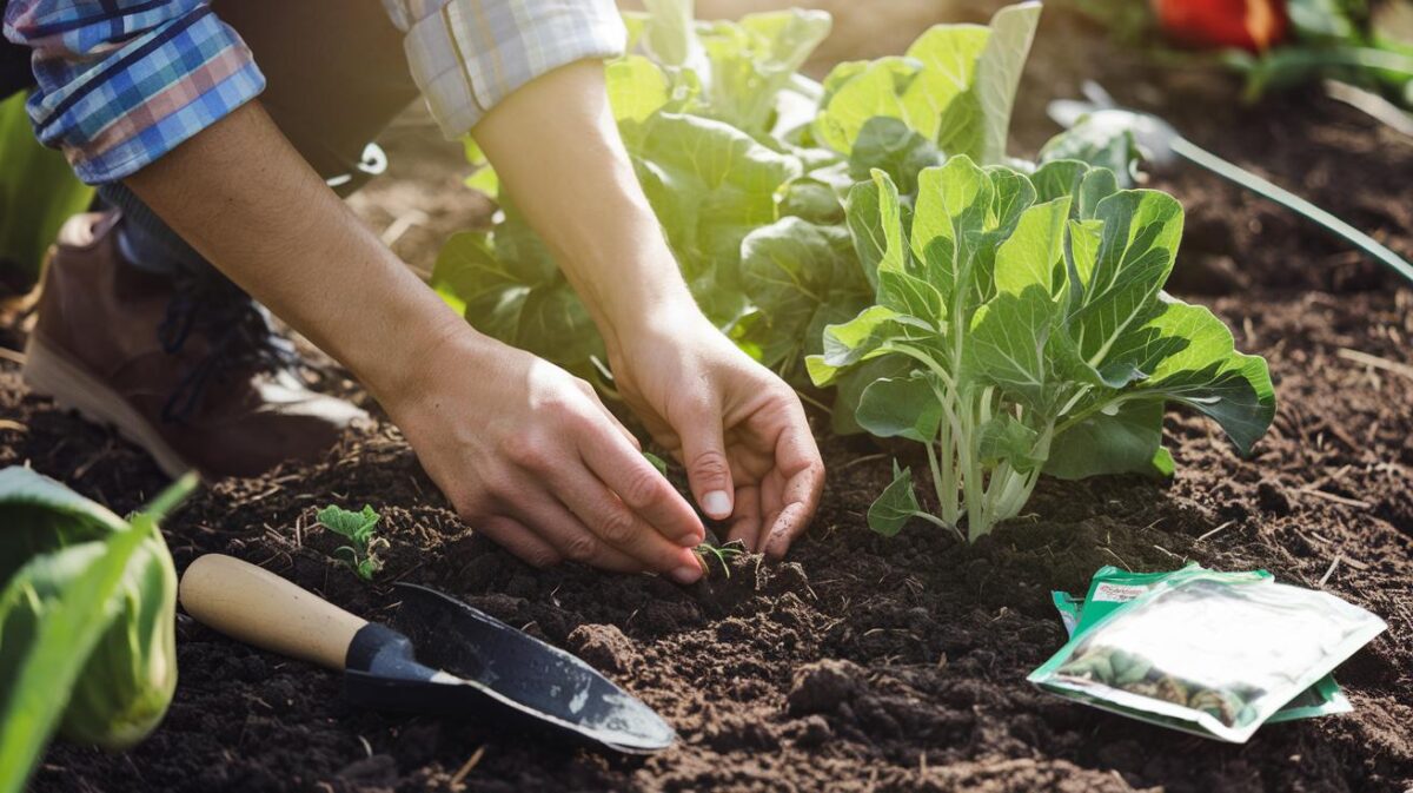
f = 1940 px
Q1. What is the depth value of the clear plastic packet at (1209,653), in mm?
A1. 1003 millimetres

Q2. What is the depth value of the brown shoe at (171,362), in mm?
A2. 1384 millimetres

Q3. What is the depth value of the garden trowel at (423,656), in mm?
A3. 1014 millimetres

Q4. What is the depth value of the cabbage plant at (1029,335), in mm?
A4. 1049 millimetres

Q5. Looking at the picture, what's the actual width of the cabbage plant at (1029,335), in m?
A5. 0.24 metres

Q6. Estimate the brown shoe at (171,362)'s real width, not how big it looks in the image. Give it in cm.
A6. 12 centimetres

